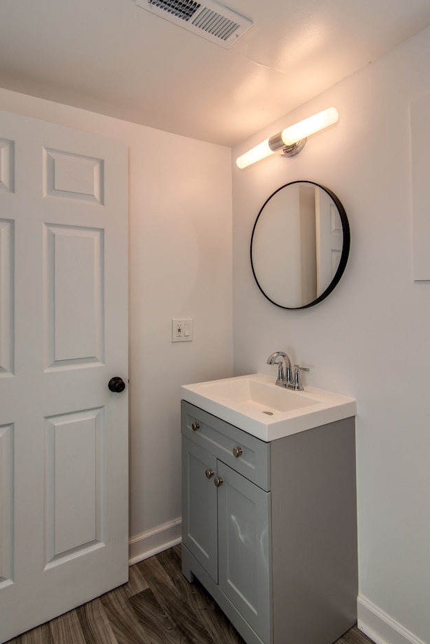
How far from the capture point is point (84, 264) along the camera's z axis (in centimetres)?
146

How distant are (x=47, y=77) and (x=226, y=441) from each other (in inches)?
63.7

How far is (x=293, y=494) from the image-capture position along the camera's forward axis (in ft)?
3.89

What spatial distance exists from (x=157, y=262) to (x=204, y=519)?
1228 millimetres

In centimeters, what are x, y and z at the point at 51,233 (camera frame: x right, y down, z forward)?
(-66, -36, 139)

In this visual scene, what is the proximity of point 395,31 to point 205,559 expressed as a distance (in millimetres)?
2097

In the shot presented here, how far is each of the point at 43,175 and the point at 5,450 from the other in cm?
108

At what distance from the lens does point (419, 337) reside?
3.86 ft

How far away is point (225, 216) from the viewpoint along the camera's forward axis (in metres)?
2.06

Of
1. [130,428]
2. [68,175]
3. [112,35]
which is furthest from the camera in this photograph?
[130,428]

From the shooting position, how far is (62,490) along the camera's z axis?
1422mm

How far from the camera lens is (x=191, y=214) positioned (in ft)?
6.30

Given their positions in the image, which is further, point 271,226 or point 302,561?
point 271,226

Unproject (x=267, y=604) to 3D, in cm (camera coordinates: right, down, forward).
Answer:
(17, 93, 114)

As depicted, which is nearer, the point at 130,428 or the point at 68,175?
the point at 68,175

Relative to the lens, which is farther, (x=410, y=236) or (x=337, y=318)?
(x=337, y=318)

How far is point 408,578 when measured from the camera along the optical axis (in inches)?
47.9

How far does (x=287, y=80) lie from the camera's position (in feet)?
4.65

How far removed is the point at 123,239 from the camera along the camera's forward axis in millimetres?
1558

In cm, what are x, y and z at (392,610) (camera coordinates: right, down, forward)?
(65, 105, 127)

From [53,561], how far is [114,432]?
0.54 metres

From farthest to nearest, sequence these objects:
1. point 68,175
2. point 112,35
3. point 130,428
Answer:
point 130,428 → point 68,175 → point 112,35

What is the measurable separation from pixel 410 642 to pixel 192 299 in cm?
165
